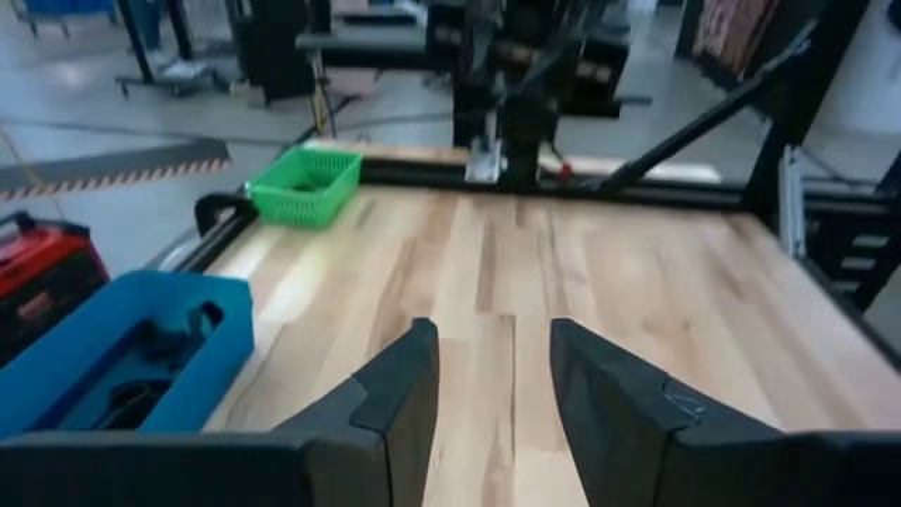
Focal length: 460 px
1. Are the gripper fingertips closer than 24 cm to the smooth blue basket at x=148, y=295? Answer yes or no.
no
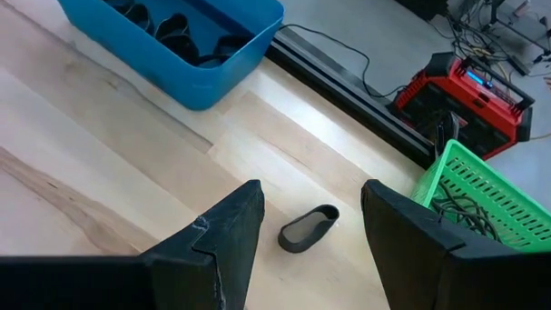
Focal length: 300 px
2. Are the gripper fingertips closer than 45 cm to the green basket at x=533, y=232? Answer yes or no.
yes
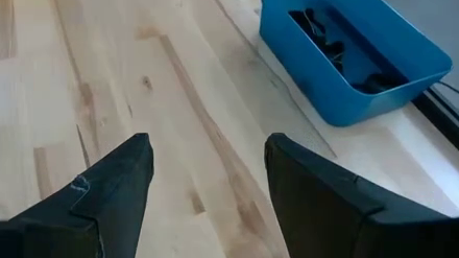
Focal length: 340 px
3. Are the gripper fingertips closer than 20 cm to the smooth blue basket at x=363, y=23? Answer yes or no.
no
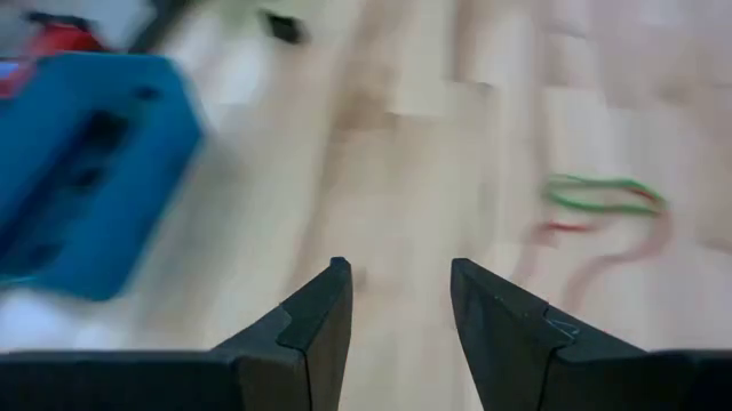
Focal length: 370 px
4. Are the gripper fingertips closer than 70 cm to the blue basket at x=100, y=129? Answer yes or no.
yes
